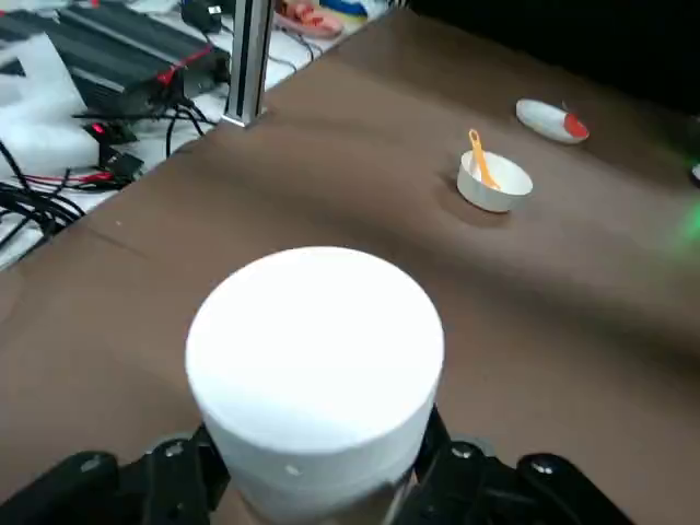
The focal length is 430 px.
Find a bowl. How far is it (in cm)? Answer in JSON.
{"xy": [511, 177], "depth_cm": 69.7}
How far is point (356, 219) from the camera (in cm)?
56.2
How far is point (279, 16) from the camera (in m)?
1.062
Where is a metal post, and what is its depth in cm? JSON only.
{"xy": [254, 21], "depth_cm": 56.8}
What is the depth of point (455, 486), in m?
0.087
